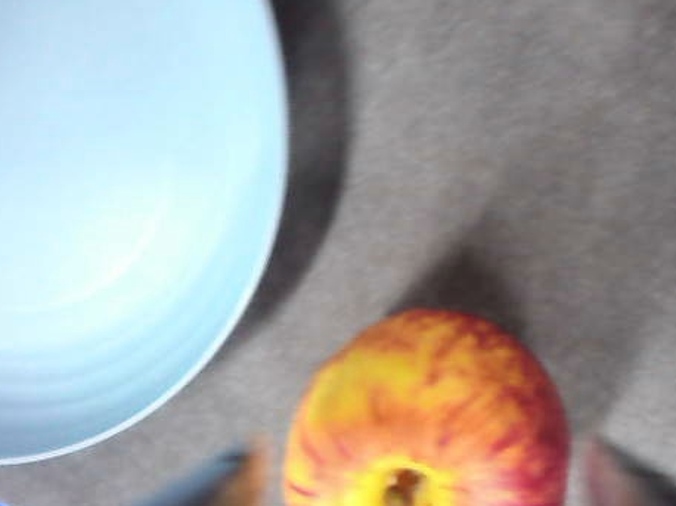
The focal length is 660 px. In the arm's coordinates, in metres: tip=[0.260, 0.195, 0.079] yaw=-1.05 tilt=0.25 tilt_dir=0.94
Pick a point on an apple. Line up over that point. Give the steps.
Apple: at (428, 463)
Going straight down, the gripper lands at: (425, 452)
Error right in the picture: about 0.001 m
Error up in the picture: about -0.003 m
Picture right, in the arm's axes = (cos(yaw), sin(yaw)) = (cos(-1.05), sin(-1.05)) = (0.498, -0.867)
Picture up, in the arm's axes = (-sin(yaw), cos(yaw)) = (0.867, 0.498)
Move = error right * picture right + error up * picture up = 0.001 * (0.498, -0.867) + (-0.003) * (0.867, 0.498) = (-0.002, -0.002) m
Target = tip + move = (0.260, 0.195) + (-0.002, -0.002) = (0.258, 0.193) m
Distance to move = sqrt((-0.002)^2 + (-0.002)^2) = 0.003 m
Lined up to begin with (within 0.02 m)? 0.003 < 0.02, so yes
